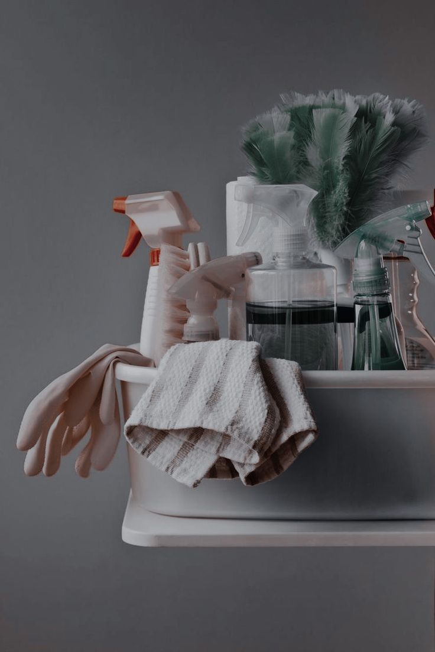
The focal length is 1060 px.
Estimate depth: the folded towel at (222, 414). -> About 103.9 centimeters.
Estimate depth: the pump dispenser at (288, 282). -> About 117.8 centimeters.
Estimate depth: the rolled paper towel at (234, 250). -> About 137.3 centimeters.
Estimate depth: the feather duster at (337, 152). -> About 123.3 centimeters.
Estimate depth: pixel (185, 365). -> About 109.5 centimeters.
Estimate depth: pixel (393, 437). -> About 109.6 centimeters.
